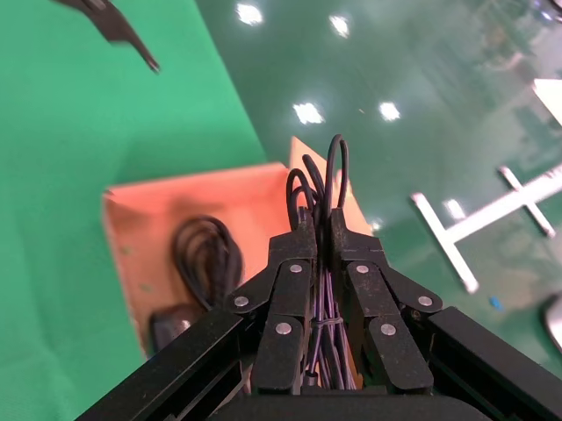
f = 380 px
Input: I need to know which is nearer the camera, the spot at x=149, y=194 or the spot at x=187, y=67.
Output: spot at x=149, y=194
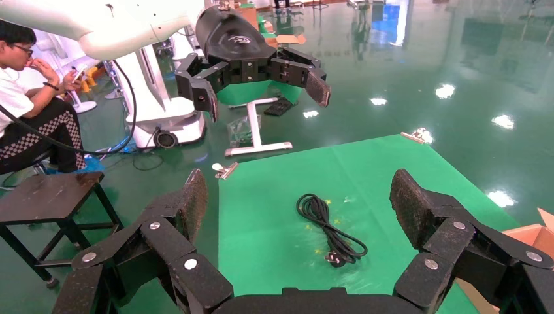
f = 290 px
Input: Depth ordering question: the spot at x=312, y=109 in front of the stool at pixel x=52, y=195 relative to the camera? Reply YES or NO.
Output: NO
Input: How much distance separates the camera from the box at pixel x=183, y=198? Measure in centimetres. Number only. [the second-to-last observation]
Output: 35.9
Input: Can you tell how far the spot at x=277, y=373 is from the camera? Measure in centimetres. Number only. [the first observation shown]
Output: 7.8
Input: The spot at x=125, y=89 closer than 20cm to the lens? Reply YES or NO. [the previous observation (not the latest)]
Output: NO
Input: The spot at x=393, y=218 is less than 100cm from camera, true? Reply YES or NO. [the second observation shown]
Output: YES
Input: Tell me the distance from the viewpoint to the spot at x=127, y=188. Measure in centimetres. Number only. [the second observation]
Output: 191.7
